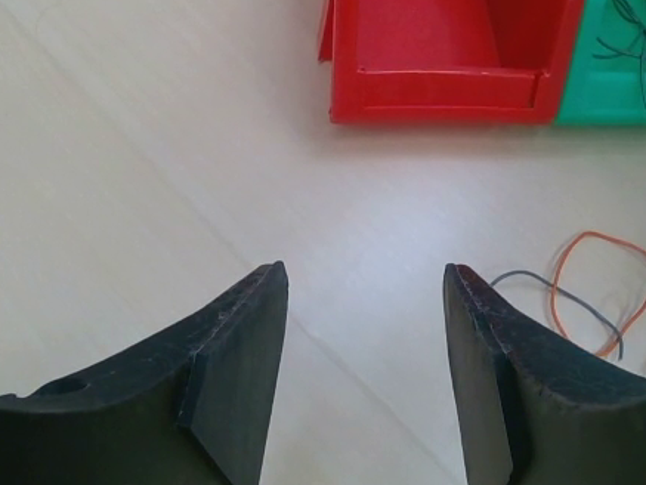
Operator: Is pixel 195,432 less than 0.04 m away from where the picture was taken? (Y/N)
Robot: N
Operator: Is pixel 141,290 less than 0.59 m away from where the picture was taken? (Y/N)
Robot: Y
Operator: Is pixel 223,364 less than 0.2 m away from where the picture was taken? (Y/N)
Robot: Y
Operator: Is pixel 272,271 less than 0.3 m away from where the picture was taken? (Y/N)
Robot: Y
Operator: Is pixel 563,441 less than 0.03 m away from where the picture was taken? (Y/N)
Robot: N
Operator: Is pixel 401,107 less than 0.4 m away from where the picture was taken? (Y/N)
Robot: Y
